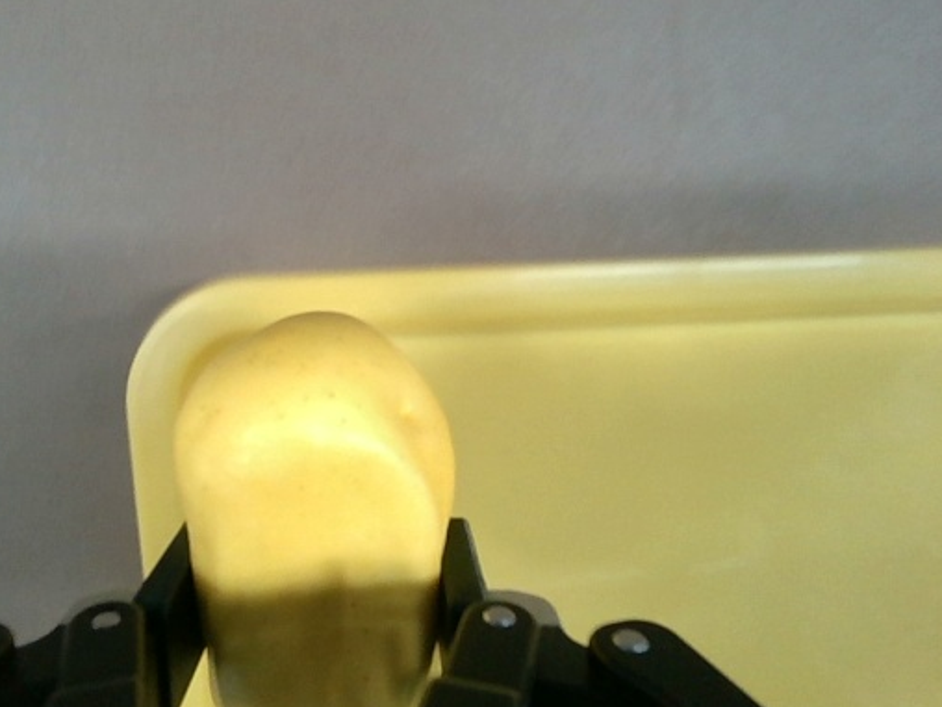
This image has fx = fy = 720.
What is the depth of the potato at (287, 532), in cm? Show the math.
Real size ≈ 4.8 cm
Edges: (188, 532), (445, 532)
Apparent size = 445 − 188 = 257 px
Depth = focal length × real size / apparent size = 720 × 4.8 / 257 = 13.4 cm
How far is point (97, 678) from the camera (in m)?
0.096
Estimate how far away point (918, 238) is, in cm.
23.5
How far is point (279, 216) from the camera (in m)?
0.231
